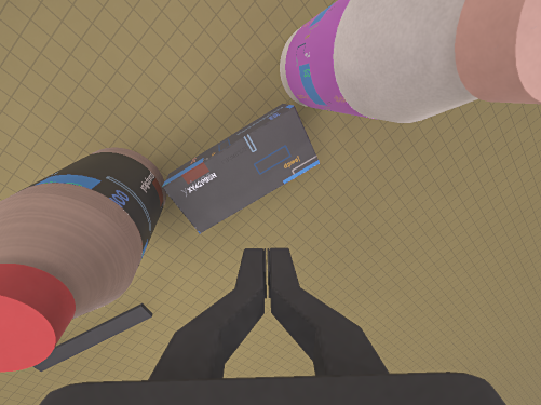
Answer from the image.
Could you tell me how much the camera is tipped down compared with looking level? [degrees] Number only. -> 66
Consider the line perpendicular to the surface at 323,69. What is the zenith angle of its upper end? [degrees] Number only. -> 90
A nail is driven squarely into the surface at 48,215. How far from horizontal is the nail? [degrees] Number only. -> 31
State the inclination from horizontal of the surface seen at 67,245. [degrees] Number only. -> 59
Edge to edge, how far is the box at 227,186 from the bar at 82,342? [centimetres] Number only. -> 9.6
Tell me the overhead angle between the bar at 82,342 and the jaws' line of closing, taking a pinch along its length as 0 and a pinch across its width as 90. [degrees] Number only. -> 24
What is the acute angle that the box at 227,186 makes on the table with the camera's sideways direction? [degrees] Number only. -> 28
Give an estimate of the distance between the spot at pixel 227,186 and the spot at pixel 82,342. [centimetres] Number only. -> 19.4
